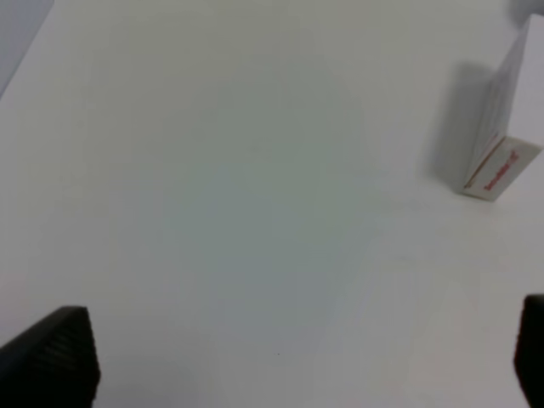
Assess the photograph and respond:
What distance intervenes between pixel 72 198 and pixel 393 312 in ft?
0.792

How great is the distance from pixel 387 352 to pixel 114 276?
7.28 inches

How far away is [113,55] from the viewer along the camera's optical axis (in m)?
0.467

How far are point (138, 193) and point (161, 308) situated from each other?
9.4cm

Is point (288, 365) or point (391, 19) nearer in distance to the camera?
point (288, 365)

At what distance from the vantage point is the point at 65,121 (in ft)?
1.383

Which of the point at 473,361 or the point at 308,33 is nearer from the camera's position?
the point at 473,361

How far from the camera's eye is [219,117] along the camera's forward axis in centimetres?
43.0

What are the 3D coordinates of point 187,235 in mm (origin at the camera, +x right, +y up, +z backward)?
(-64, -21, -366)

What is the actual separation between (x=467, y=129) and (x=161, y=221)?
10.32 inches

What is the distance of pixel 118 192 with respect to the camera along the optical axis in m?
0.384

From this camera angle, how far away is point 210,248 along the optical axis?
14.25 inches

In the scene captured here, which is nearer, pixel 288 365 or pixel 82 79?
pixel 288 365

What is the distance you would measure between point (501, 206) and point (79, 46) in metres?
0.387

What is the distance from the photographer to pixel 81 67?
45.8 cm

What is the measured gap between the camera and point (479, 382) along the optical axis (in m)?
0.317

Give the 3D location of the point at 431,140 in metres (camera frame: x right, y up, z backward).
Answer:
(0.128, 0.055, -0.427)

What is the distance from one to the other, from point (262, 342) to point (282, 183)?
0.414ft

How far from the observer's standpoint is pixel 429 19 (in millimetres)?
513

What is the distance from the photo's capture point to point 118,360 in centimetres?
31.7

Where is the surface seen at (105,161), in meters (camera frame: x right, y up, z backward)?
(-0.132, 0.034, -0.399)
